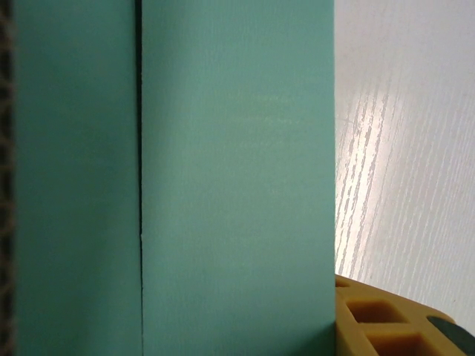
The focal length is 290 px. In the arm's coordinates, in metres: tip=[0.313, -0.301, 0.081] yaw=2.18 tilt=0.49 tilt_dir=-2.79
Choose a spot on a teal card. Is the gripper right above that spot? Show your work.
Teal card: pixel (238, 136)
Where the gripper would land: (241, 285)
Gap right in the image: about -0.005 m
Gap up in the image: about 0.042 m
Image right, in the arm's axes = (cos(yaw), sin(yaw)) = (cos(2.18), sin(2.18)) = (-0.572, 0.820)
Image up, in the arm's axes = (-sin(yaw), cos(yaw)) = (-0.820, -0.572)
Move = gap right * image right + gap up * image up = -0.005 * (-0.572, 0.820) + 0.042 * (-0.820, -0.572) = (-0.032, -0.028) m
New position = tip + move = (0.313, -0.301) + (-0.032, -0.028) = (0.281, -0.329) m
Distance to move = sqrt((-0.032)^2 + (-0.028)^2) = 0.043 m
Lined up (within 0.02 m)? 0.043 >= 0.02, so no
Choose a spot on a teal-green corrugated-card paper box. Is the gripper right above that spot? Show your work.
Teal-green corrugated-card paper box: pixel (175, 236)
Where the gripper would land: (241, 285)
Gap right in the image: about -0.017 m
Gap up in the image: about 0.023 m
Image right, in the arm's axes = (cos(yaw), sin(yaw)) = (cos(2.18), sin(2.18)) = (-0.572, 0.820)
Image up, in the arm's axes = (-sin(yaw), cos(yaw)) = (-0.820, -0.572)
Move = gap right * image right + gap up * image up = -0.017 * (-0.572, 0.820) + 0.023 * (-0.820, -0.572) = (-0.009, -0.027) m
New position = tip + move = (0.313, -0.301) + (-0.009, -0.027) = (0.304, -0.328) m
Distance to move = sqrt((-0.009)^2 + (-0.027)^2) = 0.028 m
Lined up (within 0.02 m)? 0.028 >= 0.02, so no
